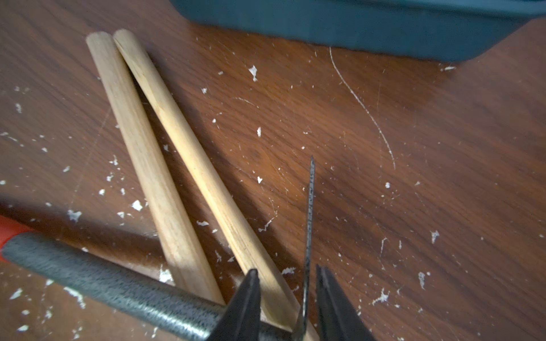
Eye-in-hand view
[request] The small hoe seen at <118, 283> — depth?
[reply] 12.5 cm
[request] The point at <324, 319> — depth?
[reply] 8.6 cm
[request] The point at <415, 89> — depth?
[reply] 18.6 cm
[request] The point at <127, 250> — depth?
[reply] 17.2 cm
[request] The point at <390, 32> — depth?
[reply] 16.4 cm
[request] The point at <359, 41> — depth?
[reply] 18.0 cm
